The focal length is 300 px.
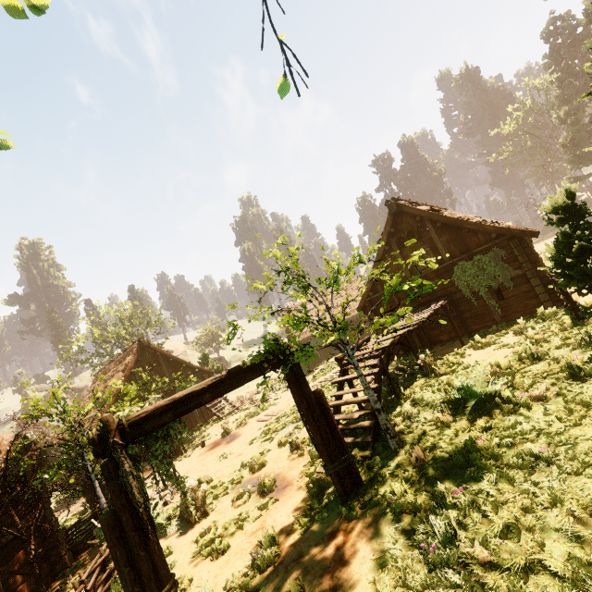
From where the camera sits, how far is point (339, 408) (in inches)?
353

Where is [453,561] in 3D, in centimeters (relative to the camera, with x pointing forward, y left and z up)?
(366, -195, -328)

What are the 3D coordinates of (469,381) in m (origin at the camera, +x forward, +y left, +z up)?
(6.56, -3.85, -1.90)

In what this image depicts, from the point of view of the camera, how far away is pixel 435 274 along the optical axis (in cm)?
1532

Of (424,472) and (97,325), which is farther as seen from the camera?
(97,325)

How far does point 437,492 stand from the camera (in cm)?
445

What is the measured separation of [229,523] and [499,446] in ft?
21.8

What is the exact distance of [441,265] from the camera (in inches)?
587

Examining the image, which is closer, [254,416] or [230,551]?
[230,551]

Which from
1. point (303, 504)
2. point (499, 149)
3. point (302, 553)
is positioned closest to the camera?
point (302, 553)

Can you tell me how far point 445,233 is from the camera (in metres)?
15.0

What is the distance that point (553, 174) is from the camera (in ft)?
194

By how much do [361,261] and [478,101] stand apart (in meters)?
91.5

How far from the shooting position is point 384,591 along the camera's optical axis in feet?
12.4

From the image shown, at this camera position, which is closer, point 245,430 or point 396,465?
point 396,465

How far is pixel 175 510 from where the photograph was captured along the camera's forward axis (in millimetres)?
9336

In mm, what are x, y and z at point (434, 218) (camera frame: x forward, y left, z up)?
(14656, -6847, 3824)

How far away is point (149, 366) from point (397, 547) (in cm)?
2699

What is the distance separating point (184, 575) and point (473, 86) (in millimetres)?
96993

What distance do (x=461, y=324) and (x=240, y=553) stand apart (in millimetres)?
13577

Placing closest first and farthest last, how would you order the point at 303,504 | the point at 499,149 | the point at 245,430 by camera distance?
the point at 303,504 → the point at 245,430 → the point at 499,149

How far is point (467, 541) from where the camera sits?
381 cm

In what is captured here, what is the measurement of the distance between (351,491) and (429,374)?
4.63 meters
